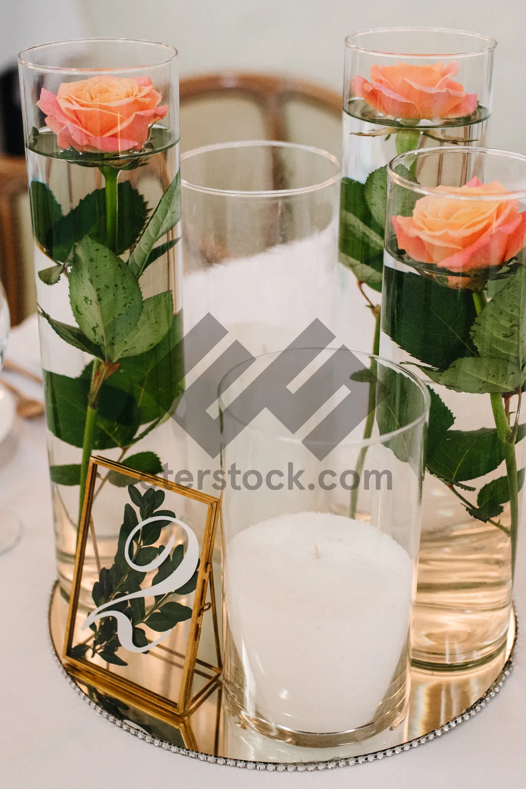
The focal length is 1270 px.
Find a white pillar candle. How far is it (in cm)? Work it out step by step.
Position in the image: (318, 618)
Edge pixels: (311, 512), (322, 731)
Apparent size = sqrt((322 - 311)**2 + (731 - 512)**2) = 219 px
Physical size ~ 12.7 cm
Depth = focal length * physical size / apparent size = 1270 * 12.7 / 219 = 73.6 cm
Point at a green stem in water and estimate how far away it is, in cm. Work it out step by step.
Position in the image: (100, 365)
Edge pixels: (78, 526), (116, 169)
Apparent size = sqrt((116 - 78)**2 + (526 - 169)**2) = 359 px
Physical size ~ 23.3 cm
Depth = focal length * physical size / apparent size = 1270 * 23.3 / 359 = 82.4 cm
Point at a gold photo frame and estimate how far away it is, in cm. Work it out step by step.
Position in the image: (132, 608)
Edge pixels: (136, 471), (186, 745)
Apparent size = sqrt((186 - 136)**2 + (745 - 471)**2) = 279 px
Physical size ~ 17.9 cm
Depth = focal length * physical size / apparent size = 1270 * 17.9 / 279 = 81.5 cm
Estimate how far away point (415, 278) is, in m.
0.75
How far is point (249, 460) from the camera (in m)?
0.71
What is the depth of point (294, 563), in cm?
72.0
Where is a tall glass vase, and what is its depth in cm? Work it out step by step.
Position in the image: (105, 264)
Edge pixels: (90, 583), (105, 39)
Apparent size = sqrt((105 - 90)**2 + (583 - 39)**2) = 544 px
Physical size ~ 34.6 cm
Depth = focal length * physical size / apparent size = 1270 * 34.6 / 544 = 80.8 cm
